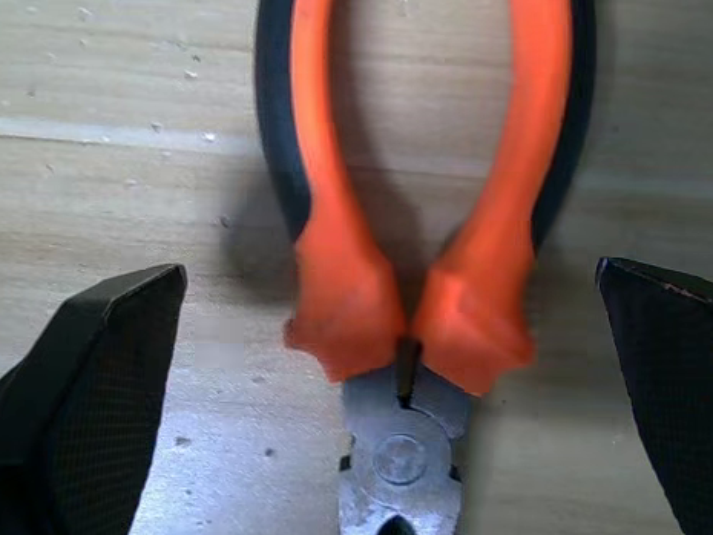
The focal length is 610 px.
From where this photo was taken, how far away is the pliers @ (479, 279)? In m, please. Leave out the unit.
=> 0.099
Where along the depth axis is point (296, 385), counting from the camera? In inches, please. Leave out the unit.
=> 4.6
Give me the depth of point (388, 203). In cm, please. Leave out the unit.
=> 11.8
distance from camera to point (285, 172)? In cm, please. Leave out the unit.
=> 10.3
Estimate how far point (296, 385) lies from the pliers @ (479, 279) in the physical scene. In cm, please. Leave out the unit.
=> 4.2
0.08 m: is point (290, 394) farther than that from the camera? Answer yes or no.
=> Yes
